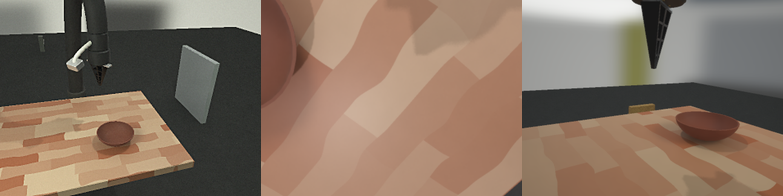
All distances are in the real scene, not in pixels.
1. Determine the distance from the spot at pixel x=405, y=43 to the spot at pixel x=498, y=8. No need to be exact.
I'd say 0.10 m.
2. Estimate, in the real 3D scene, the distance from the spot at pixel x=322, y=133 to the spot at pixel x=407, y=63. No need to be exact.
~0.13 m
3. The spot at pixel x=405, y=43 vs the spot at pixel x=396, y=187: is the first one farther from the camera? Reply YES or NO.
NO.
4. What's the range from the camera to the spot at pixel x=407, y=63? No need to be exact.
Estimated at 0.26 m.
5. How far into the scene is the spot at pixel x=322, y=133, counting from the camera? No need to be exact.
The camera is 0.28 m from the spot at pixel x=322, y=133.
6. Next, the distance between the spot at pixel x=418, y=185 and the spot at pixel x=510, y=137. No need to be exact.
0.13 m
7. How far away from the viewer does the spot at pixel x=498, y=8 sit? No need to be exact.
About 0.24 m from the camera.
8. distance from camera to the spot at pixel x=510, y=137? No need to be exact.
Approximately 0.28 m.
